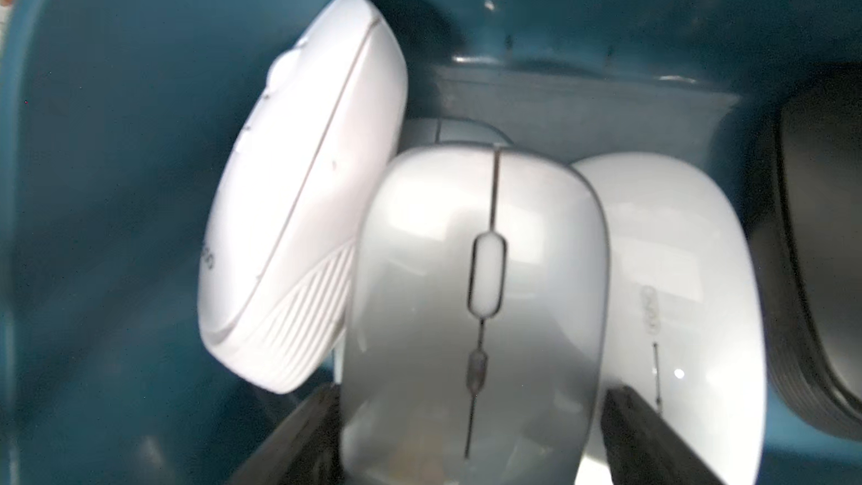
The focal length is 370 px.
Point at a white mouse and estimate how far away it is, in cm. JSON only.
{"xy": [319, 135], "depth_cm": 8.2}
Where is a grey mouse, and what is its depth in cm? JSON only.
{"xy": [479, 306], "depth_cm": 8.7}
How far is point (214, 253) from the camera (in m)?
0.082
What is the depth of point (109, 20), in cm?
7.0
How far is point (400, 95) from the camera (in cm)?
9.5
